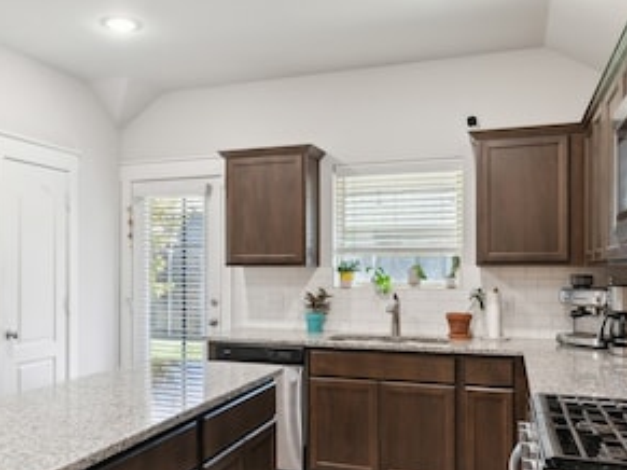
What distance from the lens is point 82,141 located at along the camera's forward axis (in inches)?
188

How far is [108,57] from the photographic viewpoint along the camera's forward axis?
433cm

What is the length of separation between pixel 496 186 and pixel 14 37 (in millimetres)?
3096

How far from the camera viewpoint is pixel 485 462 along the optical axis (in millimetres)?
3656

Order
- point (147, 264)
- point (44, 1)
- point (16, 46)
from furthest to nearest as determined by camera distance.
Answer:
point (147, 264) → point (16, 46) → point (44, 1)

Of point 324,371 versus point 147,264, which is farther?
point 147,264

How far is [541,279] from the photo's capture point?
4271mm

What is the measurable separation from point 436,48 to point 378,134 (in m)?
0.68

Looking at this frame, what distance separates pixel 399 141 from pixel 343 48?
0.76m

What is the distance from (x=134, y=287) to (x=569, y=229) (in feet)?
10.5

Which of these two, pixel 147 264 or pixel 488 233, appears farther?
pixel 147 264

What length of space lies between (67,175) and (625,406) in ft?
12.5

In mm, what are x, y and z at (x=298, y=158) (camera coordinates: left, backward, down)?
(113, -4433, -512)

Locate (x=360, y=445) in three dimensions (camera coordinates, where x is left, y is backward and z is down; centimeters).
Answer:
(-28, -388, 127)

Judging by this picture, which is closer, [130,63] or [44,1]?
[44,1]

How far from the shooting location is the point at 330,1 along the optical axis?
351 centimetres

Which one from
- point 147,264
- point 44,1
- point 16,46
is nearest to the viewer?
point 44,1

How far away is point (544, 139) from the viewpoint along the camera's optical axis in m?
4.01

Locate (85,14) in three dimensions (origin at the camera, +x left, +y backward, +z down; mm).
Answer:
(1280, -3589, -1227)

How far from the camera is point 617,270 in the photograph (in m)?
4.11

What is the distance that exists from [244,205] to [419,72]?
4.97ft

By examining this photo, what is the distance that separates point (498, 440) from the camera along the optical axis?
143 inches

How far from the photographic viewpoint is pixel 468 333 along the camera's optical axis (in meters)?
4.25
